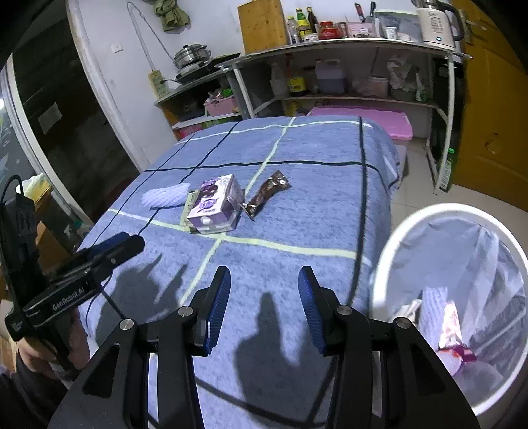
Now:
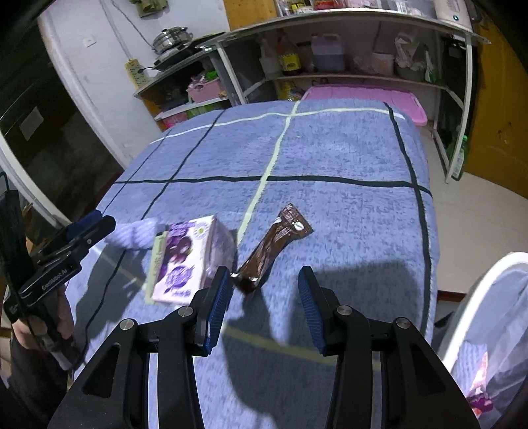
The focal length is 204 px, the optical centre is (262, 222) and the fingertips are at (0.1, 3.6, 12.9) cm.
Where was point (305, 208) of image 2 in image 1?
[288, 176]
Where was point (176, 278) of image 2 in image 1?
[206, 204]
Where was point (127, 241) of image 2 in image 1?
[163, 200]
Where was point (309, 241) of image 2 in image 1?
[288, 191]
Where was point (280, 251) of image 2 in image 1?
[270, 196]
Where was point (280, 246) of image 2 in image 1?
[270, 193]
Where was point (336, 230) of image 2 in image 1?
[305, 185]
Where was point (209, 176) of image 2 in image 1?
[227, 163]
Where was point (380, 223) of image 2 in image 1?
[334, 182]
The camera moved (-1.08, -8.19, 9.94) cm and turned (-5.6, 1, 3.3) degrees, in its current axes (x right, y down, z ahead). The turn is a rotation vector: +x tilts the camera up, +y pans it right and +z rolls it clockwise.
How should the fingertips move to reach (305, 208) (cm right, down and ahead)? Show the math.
In image 1: (288, 176)
Lens distortion: small
Corrected for the turn = (288, 176) rotated by (5.6, -1, -3.3) degrees = (282, 153)
Shift in y = 153 − 208 = -55 px
Pixels from centre = 153 − 222 = -69 px
Depth = (focal length × move down − pixels from centre × move ahead) ÷ shift = (204 × (-8.19) − (-69) × 9.94) ÷ (-55) = (-1670.76 − (-685.86)) ÷ (-55) = -984.9 ÷ (-55) = 17.9 cm
Right of the camera = (x − centre x) × depth ÷ focal length = (305 − 262) × 17.9 ÷ 204 = 3.8 cm
Down from the camera = (y − centre y) × depth ÷ focal length = (208 − 222) × 17.9 ÷ 204 = -1.2 cm
Offset = (right, down, depth) − fingertips = (3.8, -1.2, 17.9) − (0.1, 3.6, 12.9) = (3.7, -4.8, 5.0) cm
Between the fingers? no
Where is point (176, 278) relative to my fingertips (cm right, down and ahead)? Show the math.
In image 1: (206, 204)
Lens distortion: small
Corrected for the turn = (206, 204) rotated by (5.6, -1, -3.3) degrees = (200, 187)
Shift in y = 187 − 278 = -91 px
Pixels from centre = 187 − 222 = -35 px
Depth = (focal length × move down − pixels from centre × move ahead) ÷ shift = (204 × (-8.19) − (-35) × 9.94) ÷ (-91) = (-1670.76 − (-347.9)) ÷ (-91) = -1322.86 ÷ (-91) = 14.5 cm
Right of the camera ≈ -6.7 cm
Down from the camera ≈ 4.3 cm
Offset = (right, down, depth) − fingertips = (-6.7, 4.3, 14.5) − (0.1, 3.6, 12.9) = (-6.8, 0.7, 1.6) cm
Between the fingers? no
